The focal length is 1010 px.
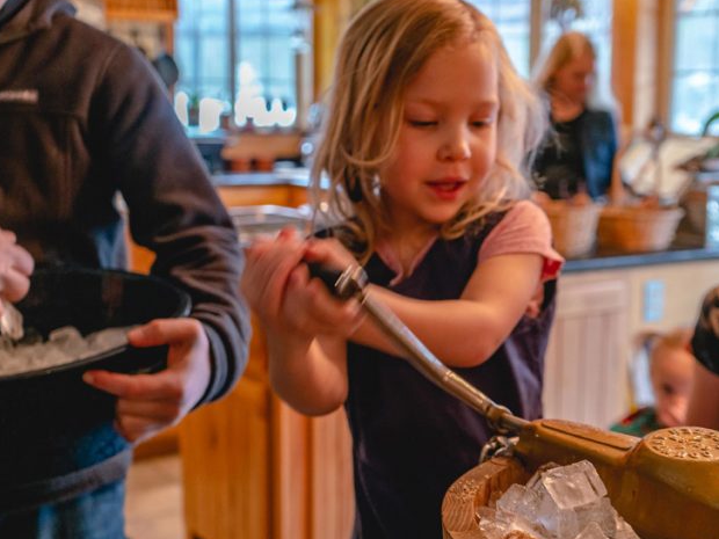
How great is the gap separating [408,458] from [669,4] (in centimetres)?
606

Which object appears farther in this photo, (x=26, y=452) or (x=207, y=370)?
(x=207, y=370)

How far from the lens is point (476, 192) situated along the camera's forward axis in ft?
3.67

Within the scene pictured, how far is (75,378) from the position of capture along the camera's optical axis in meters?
0.95

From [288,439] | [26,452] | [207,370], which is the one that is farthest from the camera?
[288,439]

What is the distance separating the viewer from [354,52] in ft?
3.69

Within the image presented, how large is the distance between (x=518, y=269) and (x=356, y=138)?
0.23 meters

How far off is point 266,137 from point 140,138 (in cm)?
791

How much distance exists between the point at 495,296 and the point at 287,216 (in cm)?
267

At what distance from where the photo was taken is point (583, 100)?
3.60 meters

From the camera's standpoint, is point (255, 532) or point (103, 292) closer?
point (103, 292)

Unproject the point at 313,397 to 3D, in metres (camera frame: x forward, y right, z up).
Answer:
(1.04, -0.05, -0.13)

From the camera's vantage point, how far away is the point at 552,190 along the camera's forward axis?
337 centimetres

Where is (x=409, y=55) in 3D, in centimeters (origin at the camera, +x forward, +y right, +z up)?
(106, 5, 22)

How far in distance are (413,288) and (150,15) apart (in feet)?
25.5

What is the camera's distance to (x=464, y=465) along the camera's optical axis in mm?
1060

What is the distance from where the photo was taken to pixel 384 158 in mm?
1053

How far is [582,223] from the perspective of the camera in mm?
2919

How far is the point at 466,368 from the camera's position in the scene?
1.06 m

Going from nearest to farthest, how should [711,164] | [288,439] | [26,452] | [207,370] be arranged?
[26,452], [207,370], [288,439], [711,164]

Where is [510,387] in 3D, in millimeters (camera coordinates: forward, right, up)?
(1102, 167, -130)

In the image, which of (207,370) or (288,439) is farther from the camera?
(288,439)

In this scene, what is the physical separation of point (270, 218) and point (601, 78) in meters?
1.42
